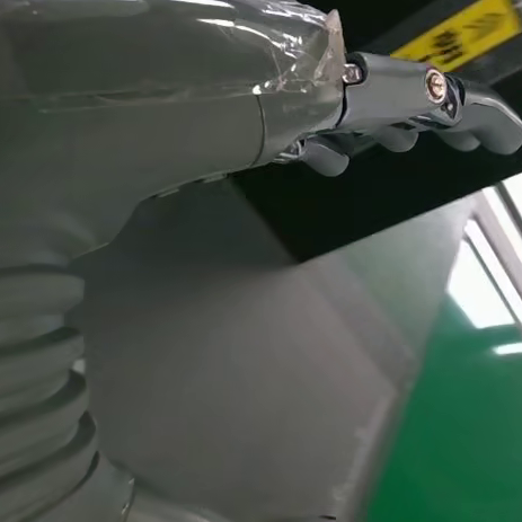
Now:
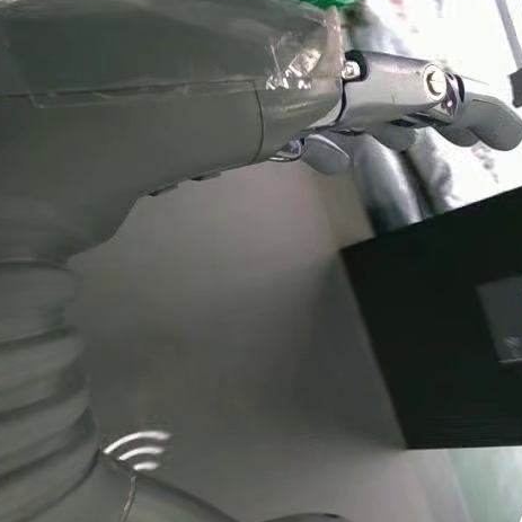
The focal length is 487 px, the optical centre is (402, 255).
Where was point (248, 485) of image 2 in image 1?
[129, 321]
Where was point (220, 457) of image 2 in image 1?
[87, 303]
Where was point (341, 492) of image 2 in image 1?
[235, 311]
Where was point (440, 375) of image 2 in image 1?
[301, 187]
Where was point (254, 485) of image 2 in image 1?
[135, 320]
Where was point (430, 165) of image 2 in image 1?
out of view
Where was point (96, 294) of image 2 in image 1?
out of view
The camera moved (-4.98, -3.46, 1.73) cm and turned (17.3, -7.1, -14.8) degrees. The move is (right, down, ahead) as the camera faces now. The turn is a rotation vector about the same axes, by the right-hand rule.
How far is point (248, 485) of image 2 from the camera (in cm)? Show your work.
Same point in image 1: (129, 321)
Lens distortion: small
Without the rotation = (129, 321) rotated by (-17.3, 7.1, 14.8) degrees = (162, 403)
Parallax in x = 162 - 248 = -86 px
Pixels from centre = 162 - 402 = -240 px
Depth = (focal length * move right - pixels from centre * move ahead) / parallax = (487 * (-4.98) - (-240) * 1.73) / (-86) = (-2425.26 - (-415.2)) / (-86) = -2010.06 / (-86) = 23.4 cm
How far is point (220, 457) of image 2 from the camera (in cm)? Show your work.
Same point in image 1: (87, 303)
Lens distortion: small
Without the rotation = (87, 303) rotated by (-17.3, 7.1, 14.8) degrees = (133, 374)
Parallax in x = 133 - 220 = -87 px
Pixels from centre = 133 - 402 = -269 px
Depth = (focal length * move right - pixels from centre * move ahead) / parallax = (487 * (-4.98) - (-269) * 1.73) / (-87) = (-2425.26 - (-465.37)) / (-87) = -1959.89 / (-87) = 22.5 cm
